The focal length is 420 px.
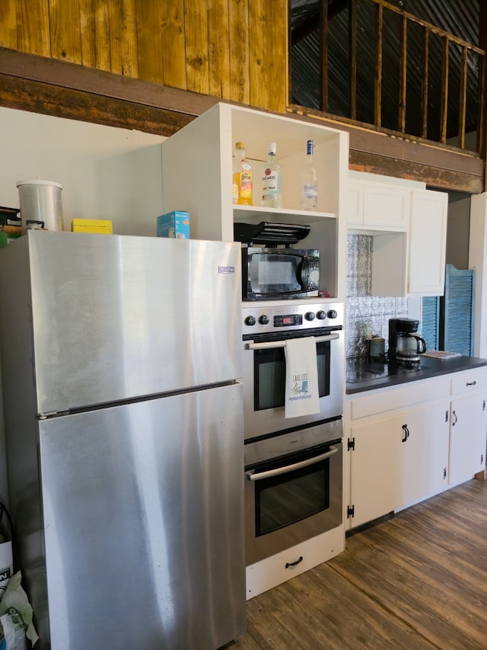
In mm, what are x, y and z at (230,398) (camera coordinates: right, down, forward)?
(-49, 285, 1634)

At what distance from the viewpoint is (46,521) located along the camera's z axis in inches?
49.8

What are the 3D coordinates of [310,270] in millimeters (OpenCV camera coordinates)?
(326, -265, 2029)

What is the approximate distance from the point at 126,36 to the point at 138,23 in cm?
10

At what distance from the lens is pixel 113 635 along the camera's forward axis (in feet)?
4.61

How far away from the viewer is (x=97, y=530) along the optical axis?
4.43ft

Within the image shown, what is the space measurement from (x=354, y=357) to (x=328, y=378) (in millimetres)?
1030

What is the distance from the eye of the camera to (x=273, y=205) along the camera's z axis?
2.01 meters

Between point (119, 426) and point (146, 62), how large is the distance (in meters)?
1.75

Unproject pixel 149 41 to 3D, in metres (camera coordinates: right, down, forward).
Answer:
(-0.46, -1.38, 2.04)

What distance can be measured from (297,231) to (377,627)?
183cm

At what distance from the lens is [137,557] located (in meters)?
1.43

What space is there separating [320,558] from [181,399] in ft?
4.42

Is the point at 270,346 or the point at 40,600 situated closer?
the point at 40,600

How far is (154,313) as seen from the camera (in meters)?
1.42

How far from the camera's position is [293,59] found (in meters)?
4.91

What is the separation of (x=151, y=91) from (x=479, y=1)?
326cm

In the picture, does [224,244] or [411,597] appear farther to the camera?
[411,597]

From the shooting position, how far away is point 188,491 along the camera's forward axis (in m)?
1.54

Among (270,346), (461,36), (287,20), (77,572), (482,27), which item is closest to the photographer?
(77,572)

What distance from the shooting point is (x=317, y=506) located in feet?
7.10

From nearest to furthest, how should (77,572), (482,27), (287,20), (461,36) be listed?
(77,572) < (287,20) < (482,27) < (461,36)

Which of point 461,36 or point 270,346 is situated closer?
point 270,346
